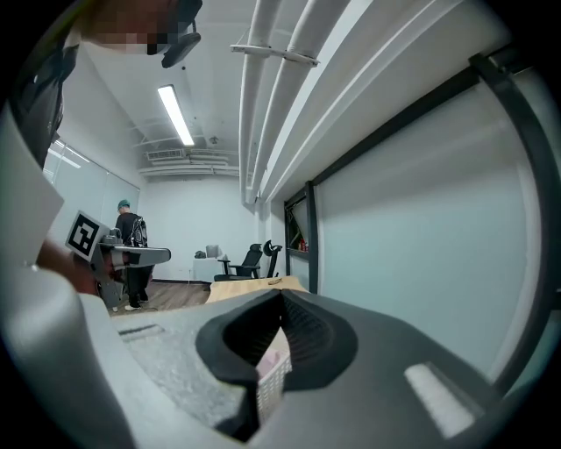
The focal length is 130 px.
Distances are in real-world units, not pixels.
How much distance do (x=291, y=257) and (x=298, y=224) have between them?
0.612 m

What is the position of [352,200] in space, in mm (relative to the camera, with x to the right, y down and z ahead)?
(597, -190, 1005)

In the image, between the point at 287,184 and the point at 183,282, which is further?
the point at 183,282

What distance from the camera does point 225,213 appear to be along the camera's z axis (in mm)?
3260

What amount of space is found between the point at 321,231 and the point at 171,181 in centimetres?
392.5

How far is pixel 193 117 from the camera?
1.890 m

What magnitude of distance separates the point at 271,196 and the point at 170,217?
2.723 meters

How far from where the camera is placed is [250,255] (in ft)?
8.445

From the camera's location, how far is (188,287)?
263.9cm

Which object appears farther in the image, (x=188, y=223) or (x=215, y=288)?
(x=188, y=223)

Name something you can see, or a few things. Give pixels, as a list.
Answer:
- person (132, 236)

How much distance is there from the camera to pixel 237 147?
117.33 inches

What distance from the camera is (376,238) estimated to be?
790mm

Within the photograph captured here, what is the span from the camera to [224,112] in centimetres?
193.7

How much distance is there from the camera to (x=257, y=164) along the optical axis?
151.6 centimetres

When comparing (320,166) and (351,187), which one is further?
(320,166)

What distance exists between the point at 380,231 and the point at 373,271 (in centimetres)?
28.8

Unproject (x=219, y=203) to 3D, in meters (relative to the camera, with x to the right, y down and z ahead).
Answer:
(-1.581, -0.506, 3.238)
